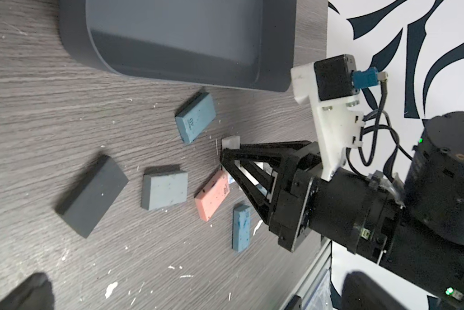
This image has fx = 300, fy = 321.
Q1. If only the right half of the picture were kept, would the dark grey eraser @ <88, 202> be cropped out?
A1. Yes

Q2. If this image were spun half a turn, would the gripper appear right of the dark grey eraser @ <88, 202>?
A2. No

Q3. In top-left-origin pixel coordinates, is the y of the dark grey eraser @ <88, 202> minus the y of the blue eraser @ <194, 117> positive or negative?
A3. Positive

